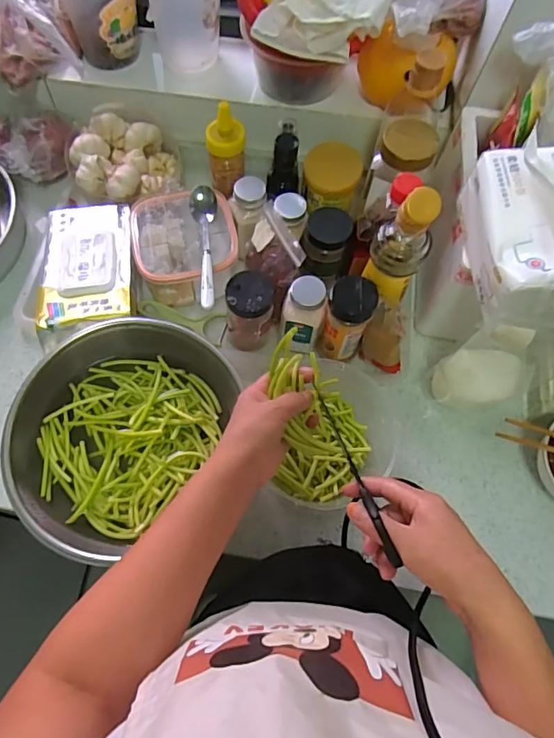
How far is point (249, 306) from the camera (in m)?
0.600
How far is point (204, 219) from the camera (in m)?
0.600
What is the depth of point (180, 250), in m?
0.642
